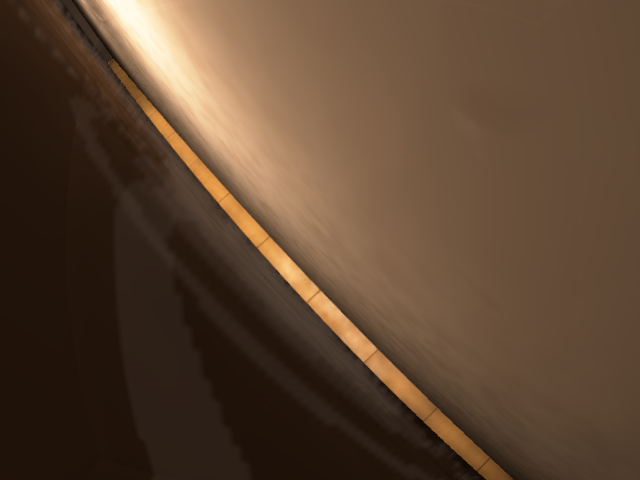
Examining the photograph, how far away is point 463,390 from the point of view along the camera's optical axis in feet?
1.211

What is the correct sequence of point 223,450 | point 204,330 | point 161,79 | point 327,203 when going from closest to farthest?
point 223,450 → point 204,330 → point 327,203 → point 161,79

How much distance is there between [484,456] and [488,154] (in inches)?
58.42

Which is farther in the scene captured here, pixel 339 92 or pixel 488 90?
pixel 339 92

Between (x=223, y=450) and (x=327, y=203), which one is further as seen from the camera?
(x=327, y=203)

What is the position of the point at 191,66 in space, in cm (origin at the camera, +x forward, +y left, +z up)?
(26.5, 12.4, 16.8)

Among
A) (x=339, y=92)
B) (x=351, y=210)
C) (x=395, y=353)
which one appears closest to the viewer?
(x=339, y=92)

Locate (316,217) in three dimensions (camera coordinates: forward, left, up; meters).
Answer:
(0.324, 0.004, 0.023)

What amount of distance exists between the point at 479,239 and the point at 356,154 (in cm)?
6.7

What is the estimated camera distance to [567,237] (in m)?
0.070

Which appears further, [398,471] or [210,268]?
[210,268]

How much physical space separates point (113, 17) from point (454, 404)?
105.2 centimetres

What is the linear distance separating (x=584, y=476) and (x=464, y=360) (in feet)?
0.631

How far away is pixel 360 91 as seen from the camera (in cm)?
10.4

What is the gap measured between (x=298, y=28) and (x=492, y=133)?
0.253ft

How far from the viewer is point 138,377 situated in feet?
0.095

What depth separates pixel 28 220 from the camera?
0.028 m

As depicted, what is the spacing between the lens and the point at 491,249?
108 mm

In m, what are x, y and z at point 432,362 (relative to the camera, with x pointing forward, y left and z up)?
(0.405, -0.155, -0.169)

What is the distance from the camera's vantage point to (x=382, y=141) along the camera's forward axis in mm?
118

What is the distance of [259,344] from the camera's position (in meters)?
0.090

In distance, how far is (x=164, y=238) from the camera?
0.087m

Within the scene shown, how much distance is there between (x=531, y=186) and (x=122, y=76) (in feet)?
11.010
